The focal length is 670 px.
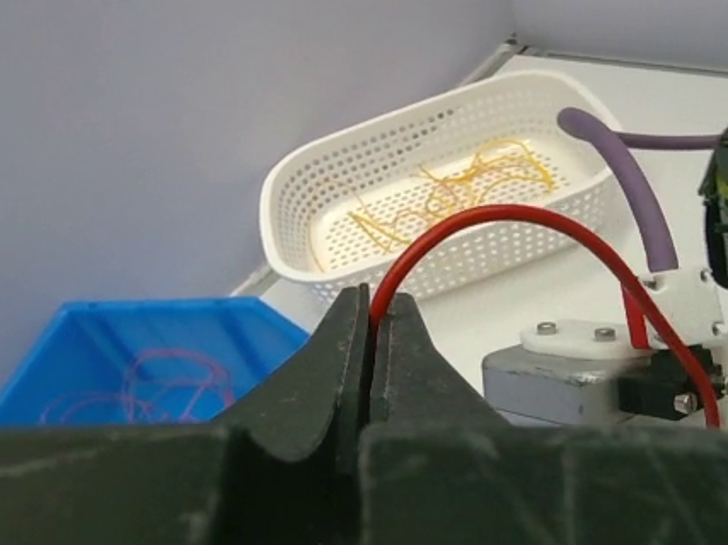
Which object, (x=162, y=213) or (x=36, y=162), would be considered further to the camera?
(x=162, y=213)

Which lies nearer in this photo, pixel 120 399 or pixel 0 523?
pixel 0 523

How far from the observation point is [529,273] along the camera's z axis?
2.057ft

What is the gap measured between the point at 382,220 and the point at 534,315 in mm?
227

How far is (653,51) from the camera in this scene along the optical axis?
0.863 metres

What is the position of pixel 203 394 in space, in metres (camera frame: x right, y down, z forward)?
(-0.149, 0.113, 0.643)

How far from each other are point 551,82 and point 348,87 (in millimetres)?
242

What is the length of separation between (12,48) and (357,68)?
1.260ft

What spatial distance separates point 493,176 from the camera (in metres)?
0.740

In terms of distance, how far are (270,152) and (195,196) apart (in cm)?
10.2

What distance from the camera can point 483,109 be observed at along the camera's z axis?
2.459ft

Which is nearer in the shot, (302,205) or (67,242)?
(67,242)

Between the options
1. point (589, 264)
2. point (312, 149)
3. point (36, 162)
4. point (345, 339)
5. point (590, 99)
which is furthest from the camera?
point (312, 149)

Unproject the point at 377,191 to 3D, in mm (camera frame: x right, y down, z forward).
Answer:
(17, -96, 786)

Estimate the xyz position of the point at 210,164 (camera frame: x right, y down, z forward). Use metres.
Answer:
(-0.158, -0.113, 0.696)

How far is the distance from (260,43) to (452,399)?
670 millimetres

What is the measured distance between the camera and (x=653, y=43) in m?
0.854

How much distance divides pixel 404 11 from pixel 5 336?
22.64 inches

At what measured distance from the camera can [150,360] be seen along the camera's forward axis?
0.648 m

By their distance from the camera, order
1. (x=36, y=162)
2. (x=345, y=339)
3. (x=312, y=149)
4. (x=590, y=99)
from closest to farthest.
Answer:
(x=345, y=339)
(x=36, y=162)
(x=590, y=99)
(x=312, y=149)

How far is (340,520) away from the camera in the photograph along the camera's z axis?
65 millimetres

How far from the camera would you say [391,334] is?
0.369 ft

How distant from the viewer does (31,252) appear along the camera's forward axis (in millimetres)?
596
